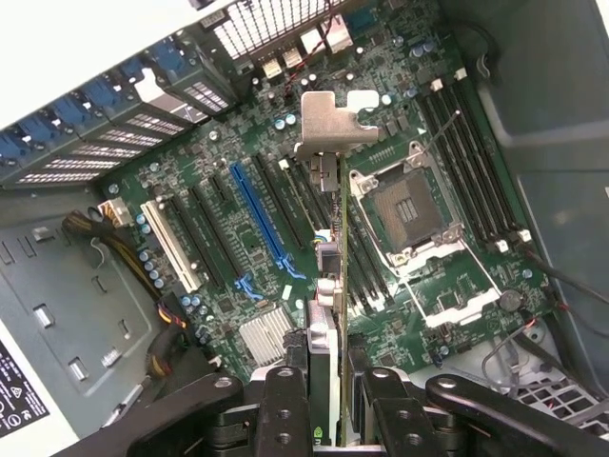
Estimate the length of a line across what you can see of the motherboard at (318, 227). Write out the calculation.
Physical span ≈ 30.4 cm
Edges: (180, 297), (493, 139)
Span in pixels = sqrt((493 - 180)^2 + (297 - 139)^2) = 351 px
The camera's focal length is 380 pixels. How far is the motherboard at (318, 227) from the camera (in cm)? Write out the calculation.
Depth = focal length * physical span / span in pixels = 380 * 30.4 / 351 = 32.9 cm
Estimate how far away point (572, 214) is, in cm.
26.5
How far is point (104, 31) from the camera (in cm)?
16.4
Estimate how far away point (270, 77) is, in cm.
29.6
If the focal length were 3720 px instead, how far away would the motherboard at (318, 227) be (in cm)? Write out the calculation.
Depth = focal length * physical span / span in pixels = 3720 * 30.4 / 351 = 322.2 cm
